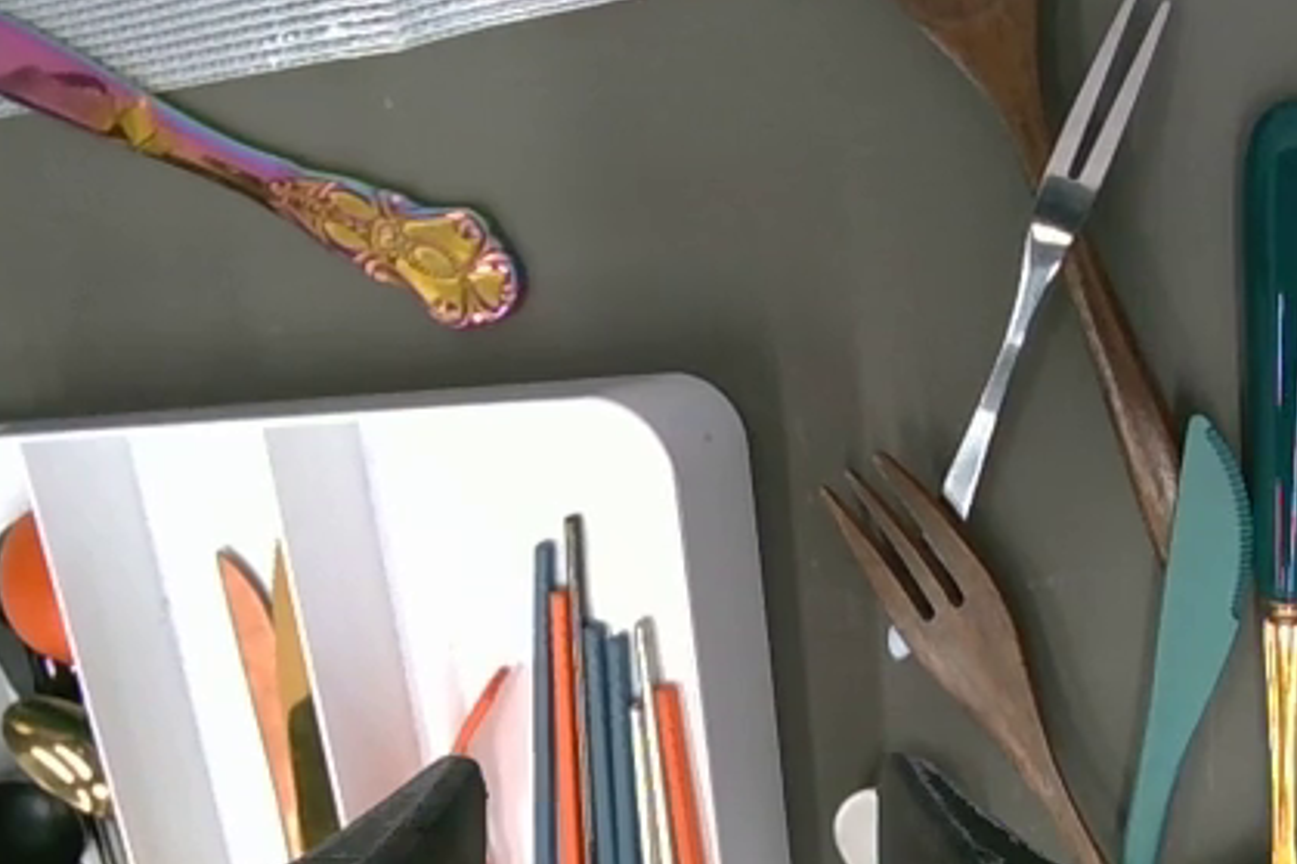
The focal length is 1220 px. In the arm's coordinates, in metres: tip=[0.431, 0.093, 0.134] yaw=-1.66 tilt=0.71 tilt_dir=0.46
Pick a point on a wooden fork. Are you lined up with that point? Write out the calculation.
Wooden fork: pixel (939, 596)
Where the gripper would land, going straight down: (903, 582)
Error right in the picture ≈ 0.008 m
Error up in the picture ≈ -0.001 m
Picture right, in the arm's axes = (cos(yaw), sin(yaw)) = (cos(-1.66), sin(-1.66)) = (-0.089, -0.996)
Picture up, in the arm's axes = (-sin(yaw), cos(yaw)) = (0.996, -0.089)
Move = error right * picture right + error up * picture up = 0.008 * (-0.089, -0.996) + (-0.001) * (0.996, -0.089) = (-0.002, -0.008) m
Goal = tip + move = (0.431, 0.093) + (-0.002, -0.008) = (0.429, 0.085) m
Distance to move = sqrt((-0.002)^2 + (-0.008)^2) = 0.008 m
Lined up (within 0.02 m)? 0.008 < 0.02, so yes
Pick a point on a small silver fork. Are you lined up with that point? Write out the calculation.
Small silver fork: pixel (1069, 187)
Where the gripper would land, going straight down: (903, 582)
Error right in the picture ≈ 0.026 m
Error up in the picture ≈ 0.075 m
Picture right, in the arm's axes = (cos(yaw), sin(yaw)) = (cos(-1.66), sin(-1.66)) = (-0.089, -0.996)
Picture up, in the arm's axes = (-sin(yaw), cos(yaw)) = (0.996, -0.089)
Move = error right * picture right + error up * picture up = 0.026 * (-0.089, -0.996) + 0.075 * (0.996, -0.089) = (0.072, -0.033) m
Goal = tip + move = (0.431, 0.093) + (0.072, -0.033) = (0.503, 0.060) m
Distance to move = sqrt(0.072^2 + (-0.033)^2) = 0.079 m
Lined up (within 0.02 m)? 0.079 >= 0.02, so no
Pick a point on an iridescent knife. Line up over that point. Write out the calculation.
Iridescent knife: pixel (438, 249)
Where the gripper would land, going straight down: (903, 582)
Error right in the picture ≈ -0.109 m
Error up in the picture ≈ 0.065 m
Picture right, in the arm's axes = (cos(yaw), sin(yaw)) = (cos(-1.66), sin(-1.66)) = (-0.089, -0.996)
Picture up, in the arm's axes = (-sin(yaw), cos(yaw)) = (0.996, -0.089)
Move = error right * picture right + error up * picture up = -0.109 * (-0.089, -0.996) + 0.065 * (0.996, -0.089) = (0.074, 0.103) m
Goal = tip + move = (0.431, 0.093) + (0.074, 0.103) = (0.505, 0.196) m
Distance to move = sqrt(0.074^2 + 0.103^2) = 0.127 m
Lined up to begin with (within 0.02 m)? 0.127 >= 0.02, so no
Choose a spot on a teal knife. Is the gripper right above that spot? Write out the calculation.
Teal knife: pixel (1208, 574)
Where the gripper would land, going straight down: (903, 582)
Error right in the picture ≈ 0.056 m
Error up in the picture ≈ 0.009 m
Picture right, in the arm's axes = (cos(yaw), sin(yaw)) = (cos(-1.66), sin(-1.66)) = (-0.089, -0.996)
Picture up, in the arm's axes = (-sin(yaw), cos(yaw)) = (0.996, -0.089)
Move = error right * picture right + error up * picture up = 0.056 * (-0.089, -0.996) + 0.009 * (0.996, -0.089) = (0.004, -0.057) m
Goal = tip + move = (0.431, 0.093) + (0.004, -0.057) = (0.435, 0.036) m
Distance to move = sqrt(0.004^2 + (-0.057)^2) = 0.057 m
Lined up (within 0.02 m)? 0.057 >= 0.02, so no
